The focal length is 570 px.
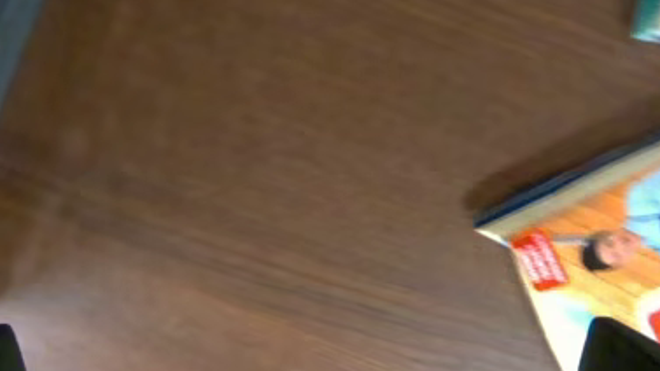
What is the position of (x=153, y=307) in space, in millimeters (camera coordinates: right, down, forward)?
(-96, 66, 308)

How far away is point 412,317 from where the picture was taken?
304 millimetres

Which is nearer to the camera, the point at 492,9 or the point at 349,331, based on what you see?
the point at 492,9

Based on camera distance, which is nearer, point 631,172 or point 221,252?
point 631,172

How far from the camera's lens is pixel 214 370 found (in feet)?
1.021

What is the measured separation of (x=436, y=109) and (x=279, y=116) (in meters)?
0.081

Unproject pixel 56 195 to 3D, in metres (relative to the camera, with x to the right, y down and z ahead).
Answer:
(-0.149, 0.005, 0.303)

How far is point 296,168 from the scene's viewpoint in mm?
298

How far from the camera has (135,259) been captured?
1.004 feet

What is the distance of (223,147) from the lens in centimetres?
29.8

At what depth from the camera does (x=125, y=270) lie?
1.006 feet

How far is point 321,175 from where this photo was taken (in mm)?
298

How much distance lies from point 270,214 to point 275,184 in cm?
1.6

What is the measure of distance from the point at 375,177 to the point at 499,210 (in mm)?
65

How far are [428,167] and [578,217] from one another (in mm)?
74

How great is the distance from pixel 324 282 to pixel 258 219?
0.048 m

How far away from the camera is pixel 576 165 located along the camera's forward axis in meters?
0.293

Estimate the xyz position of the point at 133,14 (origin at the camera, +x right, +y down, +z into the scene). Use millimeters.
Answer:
(-104, -90, 291)

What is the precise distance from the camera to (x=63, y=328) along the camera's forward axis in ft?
1.022

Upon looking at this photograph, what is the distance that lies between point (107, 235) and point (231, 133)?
88 millimetres
